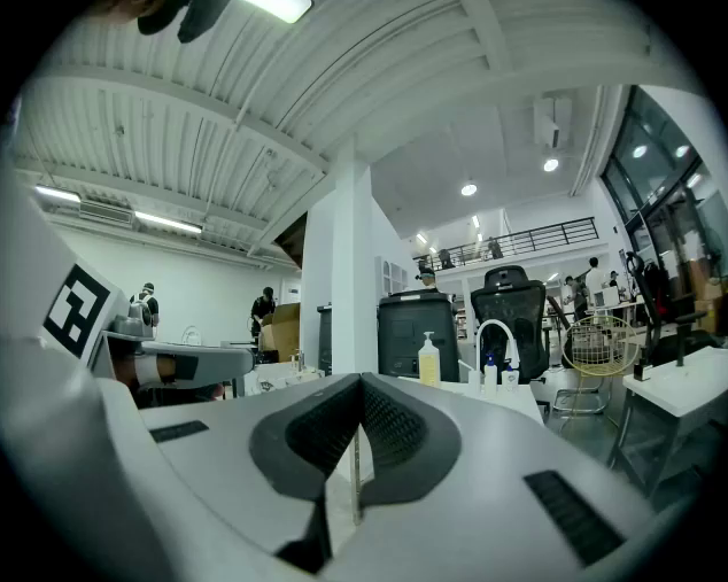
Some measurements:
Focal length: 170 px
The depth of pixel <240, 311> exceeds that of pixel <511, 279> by 8.9 ft.
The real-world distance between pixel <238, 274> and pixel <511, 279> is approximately 16.3 ft.
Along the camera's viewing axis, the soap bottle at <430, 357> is 2.6 ft out.
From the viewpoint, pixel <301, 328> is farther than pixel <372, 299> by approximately 1.9 ft.
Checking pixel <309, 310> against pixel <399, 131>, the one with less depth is pixel <399, 131>.
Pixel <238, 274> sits 12.3 ft from the camera.
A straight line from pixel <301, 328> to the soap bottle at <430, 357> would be 4.7 ft long.
